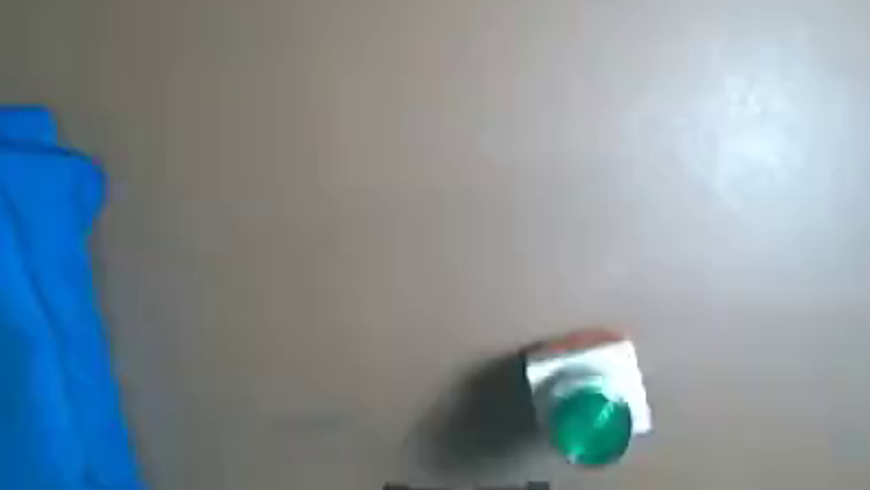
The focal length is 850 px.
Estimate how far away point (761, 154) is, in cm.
31.7
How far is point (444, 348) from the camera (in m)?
0.331
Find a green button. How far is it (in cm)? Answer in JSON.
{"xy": [589, 422], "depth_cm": 25.1}
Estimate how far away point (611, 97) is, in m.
0.316
